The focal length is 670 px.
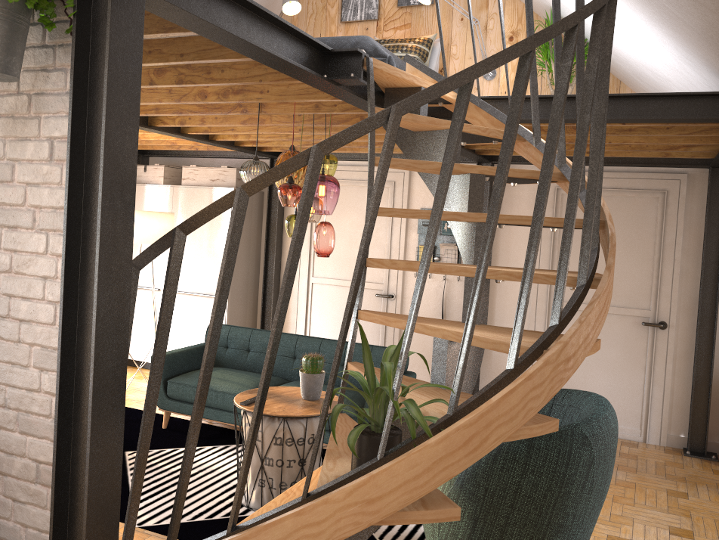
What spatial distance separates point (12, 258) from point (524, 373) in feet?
5.42

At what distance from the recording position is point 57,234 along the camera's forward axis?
6.67 feet

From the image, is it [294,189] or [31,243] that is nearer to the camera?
[31,243]

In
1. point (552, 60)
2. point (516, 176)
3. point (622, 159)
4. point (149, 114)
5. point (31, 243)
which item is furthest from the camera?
point (622, 159)

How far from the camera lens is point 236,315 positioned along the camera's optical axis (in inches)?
274

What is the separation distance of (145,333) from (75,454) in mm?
5435

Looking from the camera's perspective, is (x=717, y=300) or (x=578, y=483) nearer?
(x=578, y=483)

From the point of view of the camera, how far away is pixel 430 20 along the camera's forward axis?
6360mm

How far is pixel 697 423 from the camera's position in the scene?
5.55 metres

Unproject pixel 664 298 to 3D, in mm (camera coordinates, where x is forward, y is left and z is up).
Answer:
(5661, -2574, -238)

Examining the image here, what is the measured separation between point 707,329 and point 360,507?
456cm

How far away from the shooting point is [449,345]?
100 inches

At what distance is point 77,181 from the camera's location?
1.91 m

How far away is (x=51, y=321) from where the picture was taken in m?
2.05

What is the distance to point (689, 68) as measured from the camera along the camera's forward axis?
12.2 feet

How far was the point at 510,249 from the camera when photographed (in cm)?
619

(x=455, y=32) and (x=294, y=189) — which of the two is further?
(x=455, y=32)

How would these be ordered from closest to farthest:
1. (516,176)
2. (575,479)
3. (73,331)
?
(73,331) → (575,479) → (516,176)

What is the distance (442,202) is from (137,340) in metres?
5.98

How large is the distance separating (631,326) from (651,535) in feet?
7.23

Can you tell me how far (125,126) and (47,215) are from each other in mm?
411

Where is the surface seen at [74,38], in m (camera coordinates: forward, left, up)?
(1.85, 0.80, 0.65)

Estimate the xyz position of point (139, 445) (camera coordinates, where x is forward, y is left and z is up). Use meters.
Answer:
(2.17, 0.71, -0.56)
